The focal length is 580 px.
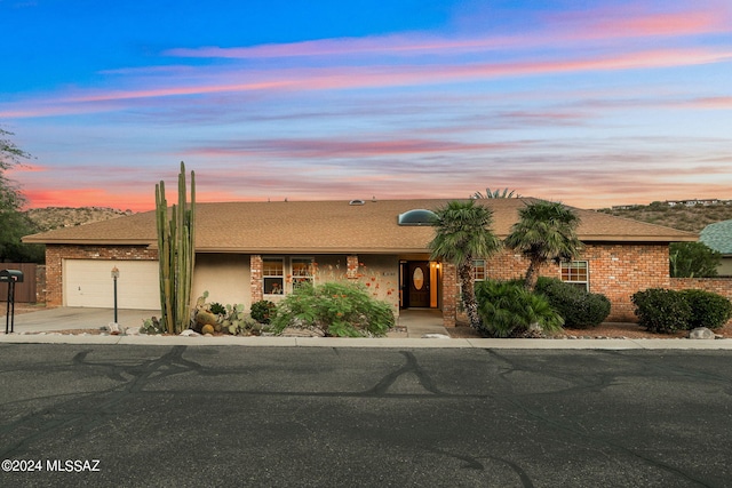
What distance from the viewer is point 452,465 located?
6359mm

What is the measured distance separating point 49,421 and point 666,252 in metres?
18.6

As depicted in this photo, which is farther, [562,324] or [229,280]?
[229,280]

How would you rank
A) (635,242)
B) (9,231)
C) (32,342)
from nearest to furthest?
1. (32,342)
2. (635,242)
3. (9,231)

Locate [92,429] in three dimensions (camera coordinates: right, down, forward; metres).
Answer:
(-3.53, 2.39, 7.52)

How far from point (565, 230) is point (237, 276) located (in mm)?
12632

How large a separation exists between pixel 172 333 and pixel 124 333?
1385 millimetres

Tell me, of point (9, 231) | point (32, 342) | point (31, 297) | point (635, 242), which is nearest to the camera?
point (32, 342)

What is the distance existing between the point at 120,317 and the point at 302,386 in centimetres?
1354

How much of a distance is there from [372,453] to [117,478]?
2727mm

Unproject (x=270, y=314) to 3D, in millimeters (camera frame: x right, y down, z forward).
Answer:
(-3070, 2280, 18766)

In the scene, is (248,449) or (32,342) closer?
(248,449)

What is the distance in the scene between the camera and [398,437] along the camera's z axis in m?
7.27

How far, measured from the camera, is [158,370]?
35.7ft

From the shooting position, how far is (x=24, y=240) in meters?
24.8

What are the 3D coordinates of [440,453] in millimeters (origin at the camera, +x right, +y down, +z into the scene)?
(864, 2413, 6730)

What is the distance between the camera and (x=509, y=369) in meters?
11.3

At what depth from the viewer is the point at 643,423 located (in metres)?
7.88

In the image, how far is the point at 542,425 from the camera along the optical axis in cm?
775

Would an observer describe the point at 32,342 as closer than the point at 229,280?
Yes

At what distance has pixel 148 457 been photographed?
6.56 metres

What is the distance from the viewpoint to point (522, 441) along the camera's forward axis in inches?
280

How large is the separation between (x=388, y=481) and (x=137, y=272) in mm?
20420
